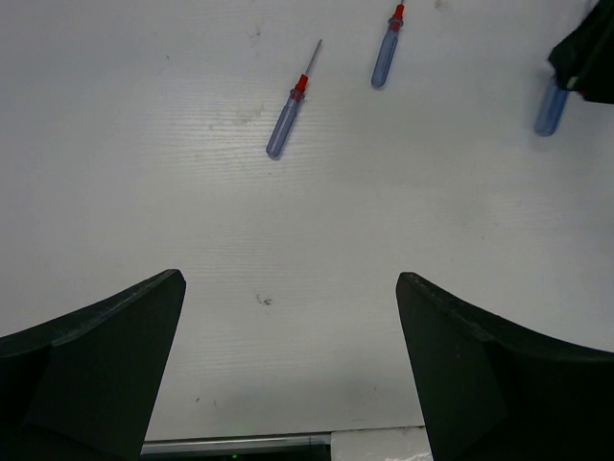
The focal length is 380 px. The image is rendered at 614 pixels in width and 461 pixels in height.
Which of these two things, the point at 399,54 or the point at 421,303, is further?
the point at 399,54

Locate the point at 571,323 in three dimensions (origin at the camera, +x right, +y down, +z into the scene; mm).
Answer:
(281, 91, 388)

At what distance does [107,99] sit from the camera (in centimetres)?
37.6

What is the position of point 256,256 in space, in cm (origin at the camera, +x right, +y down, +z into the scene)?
(-4.7, 2.1, 38.0)

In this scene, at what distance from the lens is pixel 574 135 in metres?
0.389

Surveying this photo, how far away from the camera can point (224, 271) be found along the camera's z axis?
0.379 metres

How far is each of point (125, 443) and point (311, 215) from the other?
0.969 ft

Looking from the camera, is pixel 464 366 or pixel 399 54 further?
pixel 399 54

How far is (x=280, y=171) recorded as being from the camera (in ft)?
1.249

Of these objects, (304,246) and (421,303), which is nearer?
(421,303)

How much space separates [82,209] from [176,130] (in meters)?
0.124

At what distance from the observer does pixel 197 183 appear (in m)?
0.378

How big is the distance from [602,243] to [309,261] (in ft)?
1.012

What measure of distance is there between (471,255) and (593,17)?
8.65 inches

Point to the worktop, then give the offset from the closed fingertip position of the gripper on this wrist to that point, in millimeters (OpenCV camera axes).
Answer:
[143, 192], offset (-156, -61, 227)

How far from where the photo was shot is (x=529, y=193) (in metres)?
0.387

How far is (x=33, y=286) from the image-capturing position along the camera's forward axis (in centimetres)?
37.4

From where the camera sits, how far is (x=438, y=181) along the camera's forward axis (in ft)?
1.263
